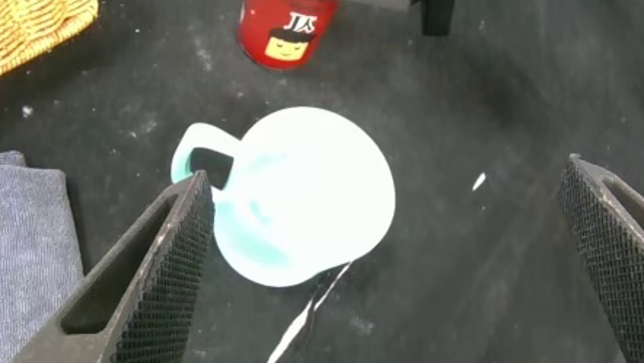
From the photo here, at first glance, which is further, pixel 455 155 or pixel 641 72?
pixel 641 72

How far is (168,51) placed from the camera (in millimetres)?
325

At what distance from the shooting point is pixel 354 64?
1.256 feet

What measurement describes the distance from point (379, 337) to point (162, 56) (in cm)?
23.5

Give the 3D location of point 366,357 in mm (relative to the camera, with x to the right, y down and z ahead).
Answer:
(28, 112, 295)

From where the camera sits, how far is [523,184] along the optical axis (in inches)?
15.99

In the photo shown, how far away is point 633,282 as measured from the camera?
0.089 m

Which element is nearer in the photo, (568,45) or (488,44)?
(488,44)

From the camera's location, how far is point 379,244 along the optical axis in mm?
331

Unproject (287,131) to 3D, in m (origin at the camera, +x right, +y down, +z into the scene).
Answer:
(-0.016, -0.023, 0.223)

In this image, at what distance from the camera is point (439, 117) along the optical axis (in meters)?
0.397

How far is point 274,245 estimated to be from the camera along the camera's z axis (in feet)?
0.681

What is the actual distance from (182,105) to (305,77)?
0.312ft

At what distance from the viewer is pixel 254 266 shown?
257 millimetres

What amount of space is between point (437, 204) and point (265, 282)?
0.507 feet

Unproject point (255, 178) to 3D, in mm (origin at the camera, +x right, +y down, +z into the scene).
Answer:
(-29, -1, 212)

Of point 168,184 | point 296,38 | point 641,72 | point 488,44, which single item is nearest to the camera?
point 168,184

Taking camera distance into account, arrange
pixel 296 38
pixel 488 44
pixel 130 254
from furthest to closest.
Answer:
pixel 488 44, pixel 296 38, pixel 130 254

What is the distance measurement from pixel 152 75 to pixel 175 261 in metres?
0.248

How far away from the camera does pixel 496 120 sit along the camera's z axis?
42.2cm

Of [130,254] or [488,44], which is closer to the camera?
[130,254]

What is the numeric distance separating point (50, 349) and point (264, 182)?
0.469ft
